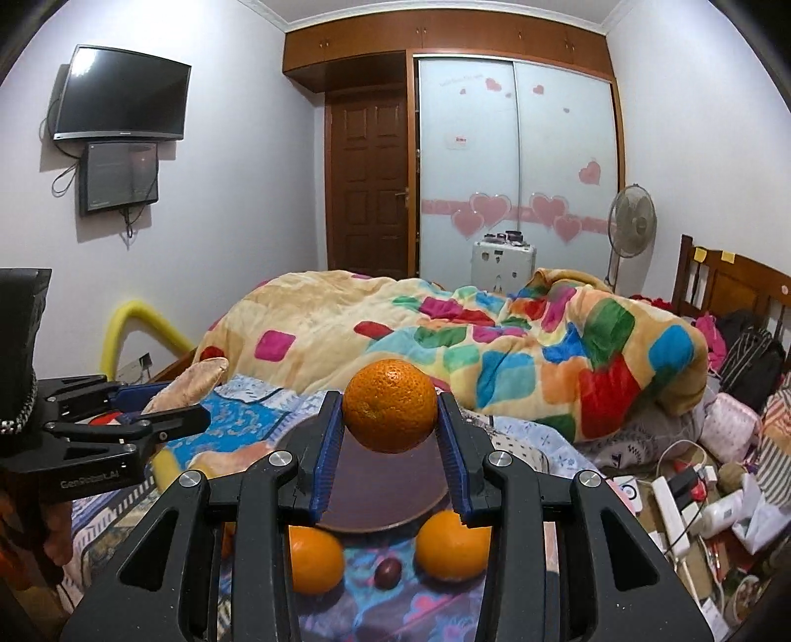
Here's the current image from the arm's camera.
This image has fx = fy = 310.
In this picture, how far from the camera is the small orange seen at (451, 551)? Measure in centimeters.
16.9 cm or so.
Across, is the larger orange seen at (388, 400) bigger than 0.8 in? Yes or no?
yes
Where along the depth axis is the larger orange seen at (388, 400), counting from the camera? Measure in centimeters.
The depth is 10.0 cm.
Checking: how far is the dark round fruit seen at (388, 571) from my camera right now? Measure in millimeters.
Approximately 176 mm.
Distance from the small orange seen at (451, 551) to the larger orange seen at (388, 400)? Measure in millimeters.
~156 mm
